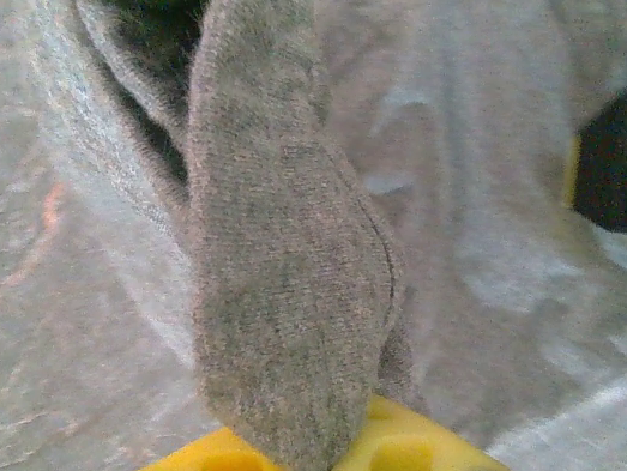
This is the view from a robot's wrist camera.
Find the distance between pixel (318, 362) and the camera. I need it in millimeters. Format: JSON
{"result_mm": 71}
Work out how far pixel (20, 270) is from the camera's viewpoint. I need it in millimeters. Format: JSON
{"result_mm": 307}
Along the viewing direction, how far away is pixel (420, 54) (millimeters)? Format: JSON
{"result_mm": 263}
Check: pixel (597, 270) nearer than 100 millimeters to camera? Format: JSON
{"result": false}
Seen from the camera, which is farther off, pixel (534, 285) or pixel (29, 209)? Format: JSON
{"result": "pixel (29, 209)"}
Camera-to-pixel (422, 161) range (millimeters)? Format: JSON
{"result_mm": 265}
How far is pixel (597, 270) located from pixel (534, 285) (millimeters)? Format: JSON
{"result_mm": 35}
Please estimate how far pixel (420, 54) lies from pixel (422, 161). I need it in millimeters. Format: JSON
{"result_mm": 59}
